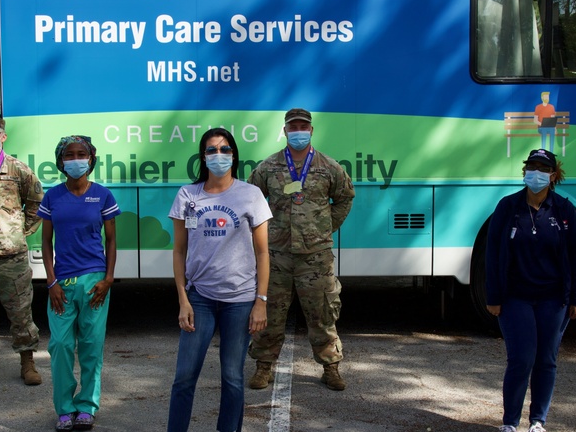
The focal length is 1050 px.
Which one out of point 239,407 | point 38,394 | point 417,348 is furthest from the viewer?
point 417,348

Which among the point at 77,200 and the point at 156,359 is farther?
the point at 156,359

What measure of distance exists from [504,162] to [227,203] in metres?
3.26

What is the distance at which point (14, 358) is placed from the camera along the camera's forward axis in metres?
7.47

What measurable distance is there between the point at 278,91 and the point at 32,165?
186cm

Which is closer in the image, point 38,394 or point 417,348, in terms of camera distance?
point 38,394

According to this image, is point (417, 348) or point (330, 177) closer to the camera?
point (330, 177)

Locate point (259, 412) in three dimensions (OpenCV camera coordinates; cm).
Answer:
(-17, 117, 623)

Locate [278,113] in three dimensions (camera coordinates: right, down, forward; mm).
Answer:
(-70, -745, 7650)

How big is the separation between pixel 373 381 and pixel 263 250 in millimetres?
2077

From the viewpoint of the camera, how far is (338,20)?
767cm

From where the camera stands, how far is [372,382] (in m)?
6.91

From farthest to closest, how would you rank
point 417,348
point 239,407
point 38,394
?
point 417,348 → point 38,394 → point 239,407

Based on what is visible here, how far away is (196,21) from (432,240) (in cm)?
236

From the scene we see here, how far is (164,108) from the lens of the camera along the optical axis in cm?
760

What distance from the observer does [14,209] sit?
6700mm

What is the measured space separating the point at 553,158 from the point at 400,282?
4.72m

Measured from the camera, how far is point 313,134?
7669 mm

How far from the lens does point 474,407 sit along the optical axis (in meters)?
6.42

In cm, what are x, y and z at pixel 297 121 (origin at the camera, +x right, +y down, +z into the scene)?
(6, -58, 646)

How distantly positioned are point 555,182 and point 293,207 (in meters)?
1.62

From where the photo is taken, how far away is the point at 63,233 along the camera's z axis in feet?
18.8

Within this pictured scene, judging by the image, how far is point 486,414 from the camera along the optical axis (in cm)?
629
